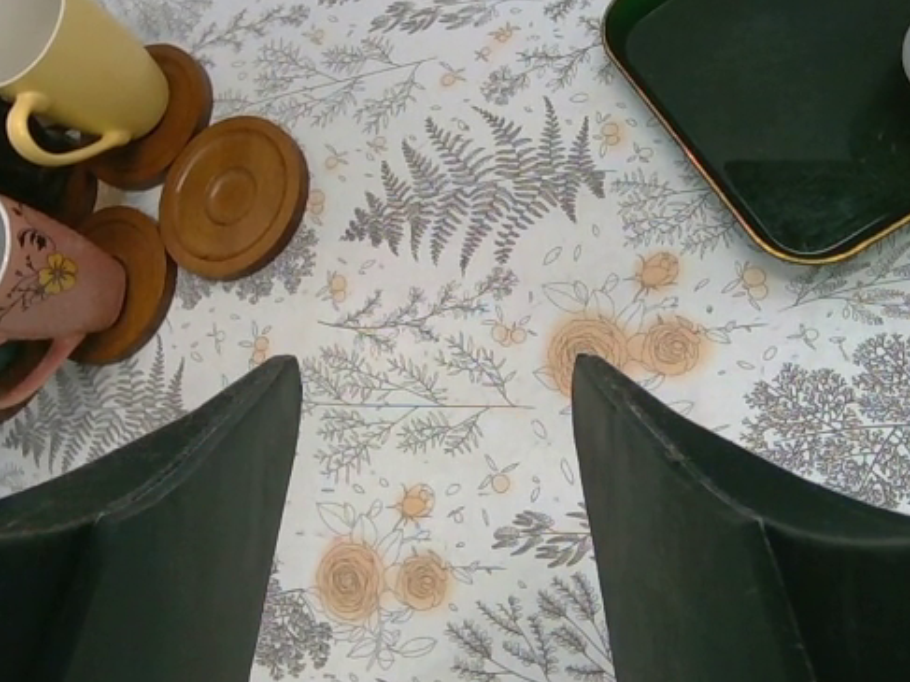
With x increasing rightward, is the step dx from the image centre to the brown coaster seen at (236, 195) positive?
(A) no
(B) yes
A
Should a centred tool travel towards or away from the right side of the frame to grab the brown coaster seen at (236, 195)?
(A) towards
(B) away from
B
